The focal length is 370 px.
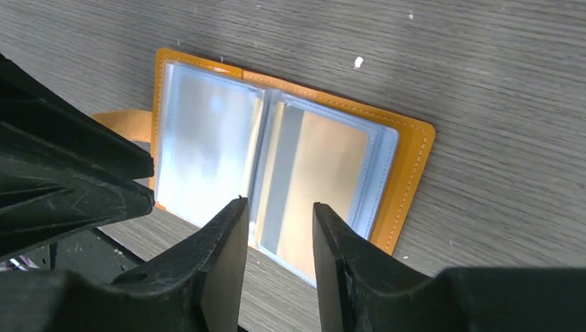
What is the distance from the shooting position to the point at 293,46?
0.186 meters

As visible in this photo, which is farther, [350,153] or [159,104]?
[159,104]

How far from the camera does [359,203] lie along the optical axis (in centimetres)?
17.7

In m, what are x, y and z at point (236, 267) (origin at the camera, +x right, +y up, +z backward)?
(-0.019, -0.034, -0.125)

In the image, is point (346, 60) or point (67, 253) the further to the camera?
point (67, 253)

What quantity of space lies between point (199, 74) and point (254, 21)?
0.141 feet

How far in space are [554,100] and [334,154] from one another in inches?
3.50

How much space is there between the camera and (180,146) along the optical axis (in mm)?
227

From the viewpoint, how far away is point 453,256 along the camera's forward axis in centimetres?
17.3

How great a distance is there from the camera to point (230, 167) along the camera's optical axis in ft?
0.693

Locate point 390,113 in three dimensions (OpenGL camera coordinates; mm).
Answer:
(44, 24, -169)

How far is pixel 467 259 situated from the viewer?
0.170 meters

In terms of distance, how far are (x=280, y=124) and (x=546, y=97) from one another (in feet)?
0.372

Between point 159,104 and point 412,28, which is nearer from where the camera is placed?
point 412,28

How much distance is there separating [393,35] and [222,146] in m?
0.107

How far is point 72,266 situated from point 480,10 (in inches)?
15.36

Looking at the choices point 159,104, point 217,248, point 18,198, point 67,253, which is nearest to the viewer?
point 217,248

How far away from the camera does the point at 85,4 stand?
0.840 ft

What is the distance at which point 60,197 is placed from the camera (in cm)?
15.2

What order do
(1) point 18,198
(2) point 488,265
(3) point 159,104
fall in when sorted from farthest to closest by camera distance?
(3) point 159,104, (2) point 488,265, (1) point 18,198

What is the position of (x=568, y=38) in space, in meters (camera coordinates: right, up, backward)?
(0.098, 0.045, -0.134)

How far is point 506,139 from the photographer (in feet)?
0.495

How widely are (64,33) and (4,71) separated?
5.96 inches
